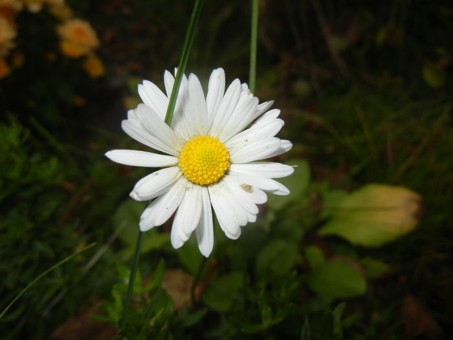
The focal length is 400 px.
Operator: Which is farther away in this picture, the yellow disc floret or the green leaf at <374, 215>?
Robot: The green leaf
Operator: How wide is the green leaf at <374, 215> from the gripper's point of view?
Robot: ~26 millimetres
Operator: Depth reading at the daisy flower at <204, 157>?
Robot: ~100 millimetres
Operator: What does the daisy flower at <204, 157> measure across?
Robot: ~45 millimetres
